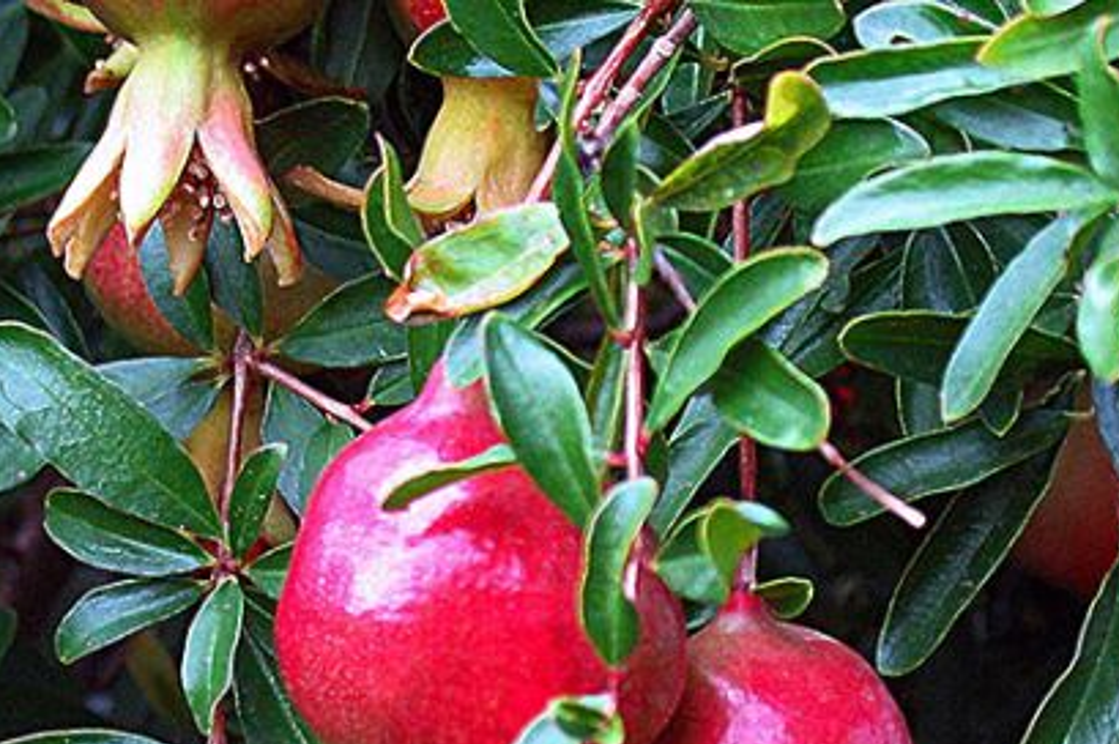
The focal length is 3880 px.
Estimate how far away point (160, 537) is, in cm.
70.9
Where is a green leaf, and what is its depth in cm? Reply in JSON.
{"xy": [961, 195], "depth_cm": 58.1}
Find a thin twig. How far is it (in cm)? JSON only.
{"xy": [310, 392], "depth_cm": 71.6}
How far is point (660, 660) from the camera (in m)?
0.583
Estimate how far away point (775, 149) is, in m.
0.584
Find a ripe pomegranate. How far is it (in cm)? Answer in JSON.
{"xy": [463, 685], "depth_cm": 57.7}
